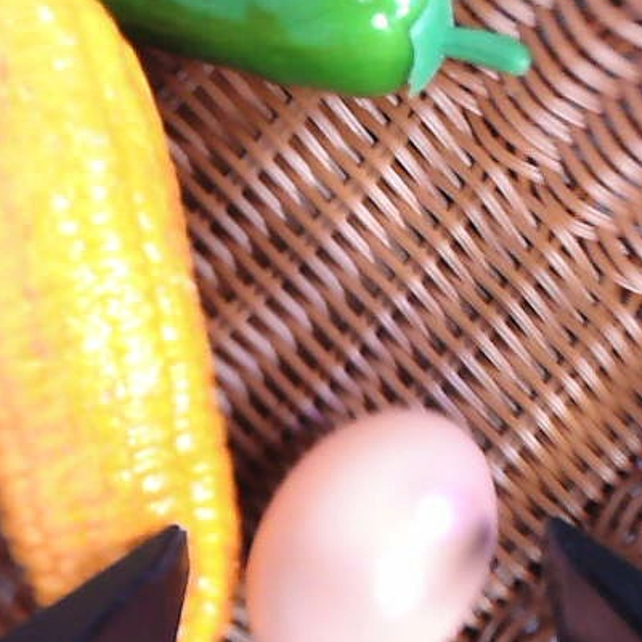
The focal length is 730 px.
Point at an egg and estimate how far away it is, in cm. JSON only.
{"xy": [373, 554], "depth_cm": 13.4}
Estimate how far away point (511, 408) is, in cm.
17.7
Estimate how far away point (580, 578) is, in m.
0.106
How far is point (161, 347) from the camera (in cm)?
13.2
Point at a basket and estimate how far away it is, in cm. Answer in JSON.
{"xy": [597, 257], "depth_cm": 17.5}
